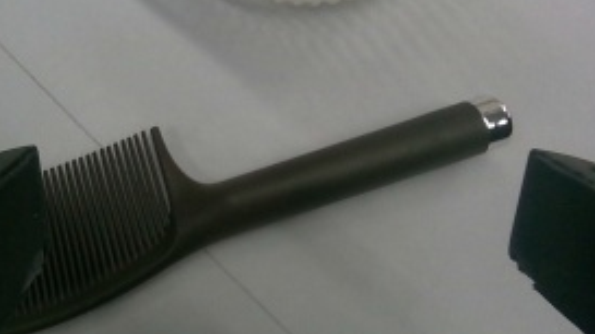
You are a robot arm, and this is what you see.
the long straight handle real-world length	11 cm.
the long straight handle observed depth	16 cm.
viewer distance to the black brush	16 cm.
